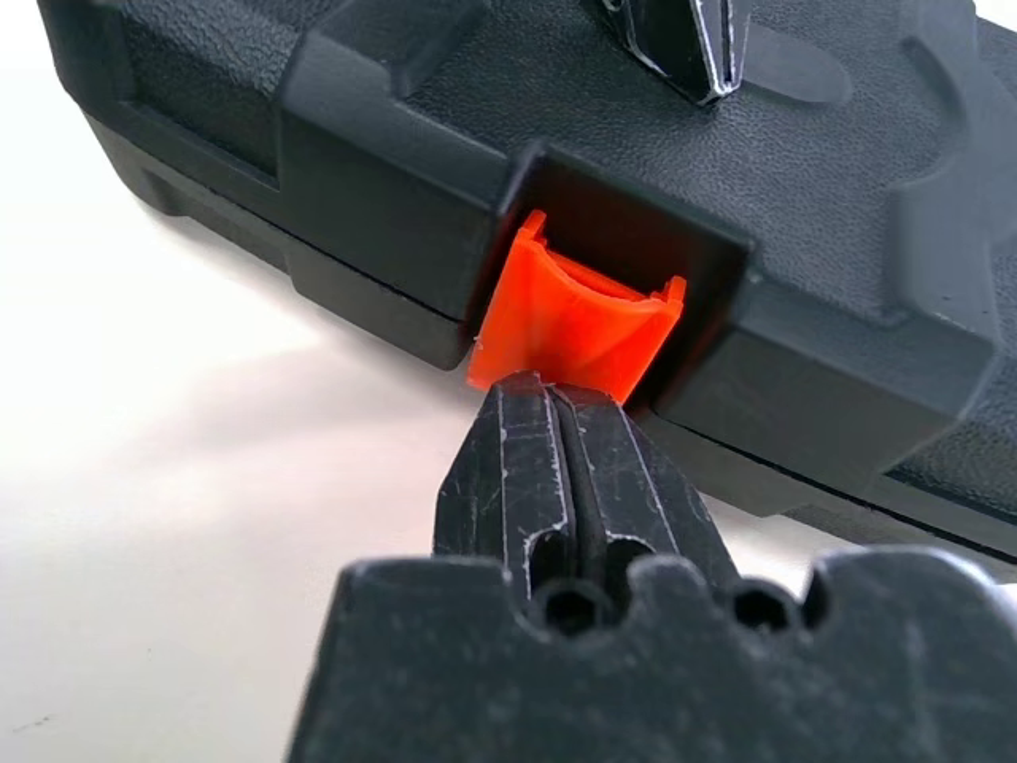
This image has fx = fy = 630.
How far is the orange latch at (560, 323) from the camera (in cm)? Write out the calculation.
Physical span ≈ 2.6 cm
Edges: (493, 292), (648, 365)
Span in pixels = √((648 - 493)² + (365 - 292)²) = 171 px
Distance from the camera = focal length · physical span / span in pixels = 630 · 2.6 / 171 = 9.6 cm
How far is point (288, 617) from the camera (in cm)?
11.0
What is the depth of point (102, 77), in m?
0.104
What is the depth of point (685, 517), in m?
0.064
